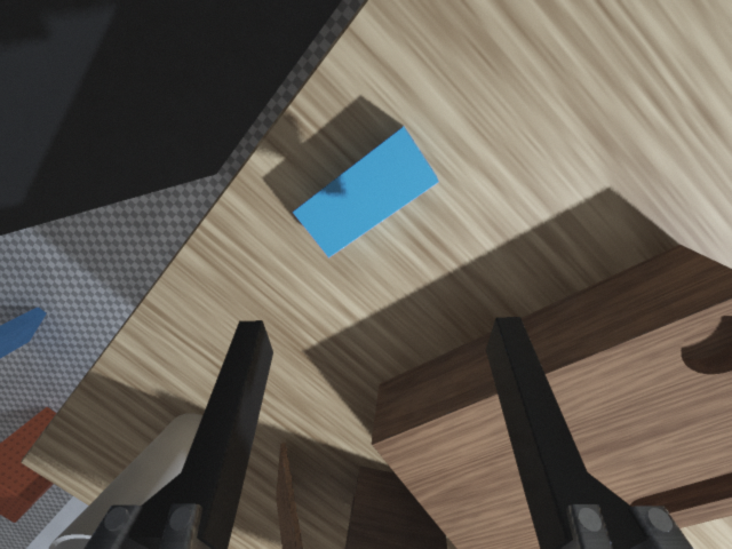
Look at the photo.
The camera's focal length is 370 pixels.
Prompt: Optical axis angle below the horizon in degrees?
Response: 66

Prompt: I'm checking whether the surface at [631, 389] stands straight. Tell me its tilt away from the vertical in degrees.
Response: 90

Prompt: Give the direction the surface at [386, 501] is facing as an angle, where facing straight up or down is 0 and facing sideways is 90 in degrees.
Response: 90

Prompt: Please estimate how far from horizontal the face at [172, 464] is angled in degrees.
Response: 84

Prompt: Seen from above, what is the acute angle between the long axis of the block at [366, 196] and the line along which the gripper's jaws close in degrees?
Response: 35

